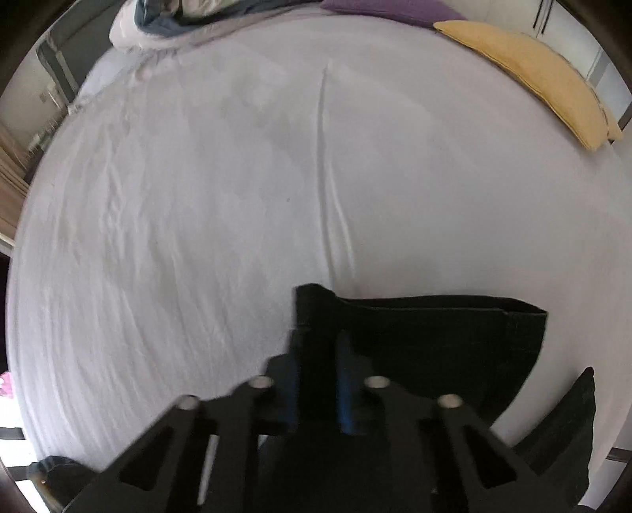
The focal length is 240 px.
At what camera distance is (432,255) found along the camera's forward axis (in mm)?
146

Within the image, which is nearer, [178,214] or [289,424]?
[289,424]

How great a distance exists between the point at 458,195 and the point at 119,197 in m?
0.326

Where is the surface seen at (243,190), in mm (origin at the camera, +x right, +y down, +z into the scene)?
(-56, -64, 175)

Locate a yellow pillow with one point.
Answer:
(533,75)

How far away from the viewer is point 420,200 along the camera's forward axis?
0.159 m

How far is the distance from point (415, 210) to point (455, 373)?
0.374 feet

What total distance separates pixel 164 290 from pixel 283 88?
24.2 cm

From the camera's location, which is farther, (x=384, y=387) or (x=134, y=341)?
(x=134, y=341)

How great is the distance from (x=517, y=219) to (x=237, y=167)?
240 millimetres

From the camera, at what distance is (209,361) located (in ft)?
0.476

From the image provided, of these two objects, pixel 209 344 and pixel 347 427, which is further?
pixel 209 344

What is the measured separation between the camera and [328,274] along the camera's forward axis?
149 mm

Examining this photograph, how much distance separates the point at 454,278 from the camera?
5.51 inches

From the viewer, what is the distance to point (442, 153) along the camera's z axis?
0.564 ft

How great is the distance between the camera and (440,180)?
0.163 meters

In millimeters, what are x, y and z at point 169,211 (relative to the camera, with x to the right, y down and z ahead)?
(-125, -53, 178)

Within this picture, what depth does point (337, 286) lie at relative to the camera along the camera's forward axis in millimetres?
147

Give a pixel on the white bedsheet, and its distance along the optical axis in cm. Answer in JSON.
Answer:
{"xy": [198, 197], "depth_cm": 17.8}
